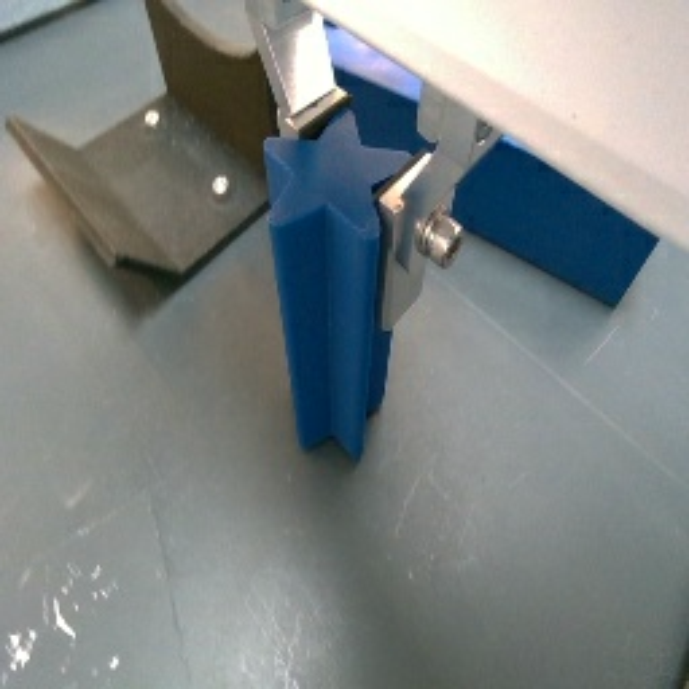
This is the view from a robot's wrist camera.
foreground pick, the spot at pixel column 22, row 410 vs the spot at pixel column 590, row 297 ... spot at pixel column 22, row 410
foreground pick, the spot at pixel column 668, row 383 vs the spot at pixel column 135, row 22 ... spot at pixel column 668, row 383
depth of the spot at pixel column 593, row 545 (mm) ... 172
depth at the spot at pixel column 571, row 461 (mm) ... 188
